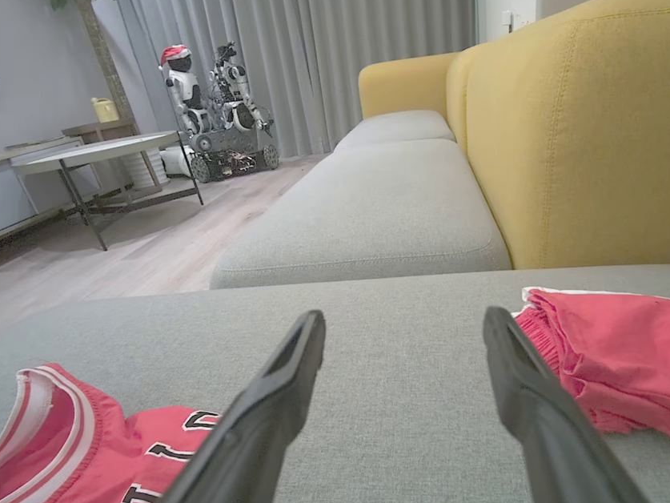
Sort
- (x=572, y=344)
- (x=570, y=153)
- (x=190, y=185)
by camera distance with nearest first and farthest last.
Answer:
1. (x=572, y=344)
2. (x=570, y=153)
3. (x=190, y=185)

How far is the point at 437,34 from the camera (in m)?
3.373

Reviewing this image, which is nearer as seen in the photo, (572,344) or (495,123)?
(572,344)

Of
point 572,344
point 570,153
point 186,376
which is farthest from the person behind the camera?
point 570,153

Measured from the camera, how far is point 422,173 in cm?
105.4

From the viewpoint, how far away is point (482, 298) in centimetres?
41.4

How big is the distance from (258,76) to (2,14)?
173.0 centimetres

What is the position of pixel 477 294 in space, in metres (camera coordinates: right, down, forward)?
(0.161, 0.048, 0.427)

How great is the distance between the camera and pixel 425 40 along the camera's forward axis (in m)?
3.413

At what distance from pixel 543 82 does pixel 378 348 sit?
1.427 feet

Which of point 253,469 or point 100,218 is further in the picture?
point 100,218

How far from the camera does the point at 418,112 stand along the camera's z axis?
2.528 metres

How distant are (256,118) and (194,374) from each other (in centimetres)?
338.9

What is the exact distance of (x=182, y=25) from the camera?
379.8 cm

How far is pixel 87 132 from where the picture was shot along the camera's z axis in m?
2.859

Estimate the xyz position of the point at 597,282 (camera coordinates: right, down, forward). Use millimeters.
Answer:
(307, 34, 421)

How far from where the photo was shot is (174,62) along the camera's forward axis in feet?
11.865

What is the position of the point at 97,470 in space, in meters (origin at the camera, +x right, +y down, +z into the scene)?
(-0.158, 0.146, 0.272)

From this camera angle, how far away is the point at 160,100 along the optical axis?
4052mm

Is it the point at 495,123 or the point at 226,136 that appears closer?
the point at 495,123

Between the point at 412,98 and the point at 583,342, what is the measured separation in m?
2.781

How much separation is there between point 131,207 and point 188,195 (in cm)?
33.2

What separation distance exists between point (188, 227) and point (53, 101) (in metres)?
1.572
